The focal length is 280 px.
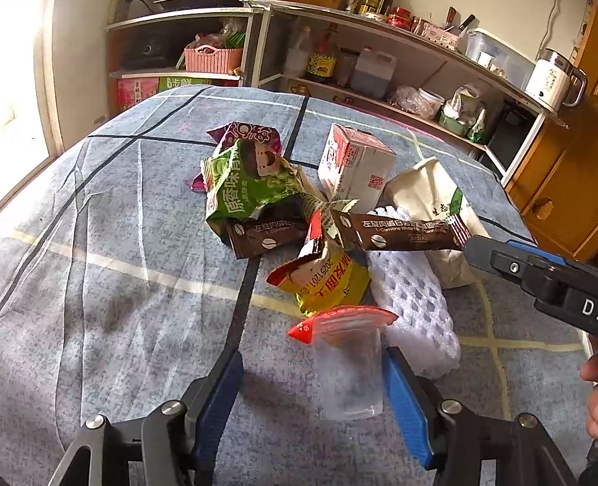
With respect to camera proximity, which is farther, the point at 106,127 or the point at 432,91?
the point at 432,91

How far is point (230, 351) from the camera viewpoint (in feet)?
0.347

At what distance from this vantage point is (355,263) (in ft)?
0.476

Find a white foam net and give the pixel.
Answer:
(412, 307)

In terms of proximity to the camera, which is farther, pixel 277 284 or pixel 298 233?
pixel 298 233

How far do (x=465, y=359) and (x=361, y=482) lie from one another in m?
0.100

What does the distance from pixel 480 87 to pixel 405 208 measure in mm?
1095

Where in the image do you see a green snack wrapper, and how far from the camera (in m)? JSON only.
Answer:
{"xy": [244, 184], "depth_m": 0.170}

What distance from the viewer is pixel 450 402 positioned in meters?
0.067

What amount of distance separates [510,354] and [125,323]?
0.808 feet

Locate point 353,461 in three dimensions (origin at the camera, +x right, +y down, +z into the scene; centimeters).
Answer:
(2.3, 9.3, 9.2)

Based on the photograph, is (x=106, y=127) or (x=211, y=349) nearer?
(x=211, y=349)

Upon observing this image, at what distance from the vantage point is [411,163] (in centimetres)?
31.5

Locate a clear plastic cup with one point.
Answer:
(353, 375)

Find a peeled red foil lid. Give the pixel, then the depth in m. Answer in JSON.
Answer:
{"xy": [340, 323], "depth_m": 0.103}

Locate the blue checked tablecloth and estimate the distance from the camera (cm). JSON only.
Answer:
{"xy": [90, 216], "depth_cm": 16.4}

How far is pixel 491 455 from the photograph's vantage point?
47mm

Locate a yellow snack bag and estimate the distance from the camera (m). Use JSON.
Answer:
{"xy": [335, 284], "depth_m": 0.136}

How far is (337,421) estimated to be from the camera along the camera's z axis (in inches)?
4.20

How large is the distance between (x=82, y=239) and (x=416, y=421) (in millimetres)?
210

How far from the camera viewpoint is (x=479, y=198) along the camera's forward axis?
0.298 meters

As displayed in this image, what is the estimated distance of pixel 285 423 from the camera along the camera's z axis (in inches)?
4.05

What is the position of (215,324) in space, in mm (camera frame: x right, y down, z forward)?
(-42, 40, 131)
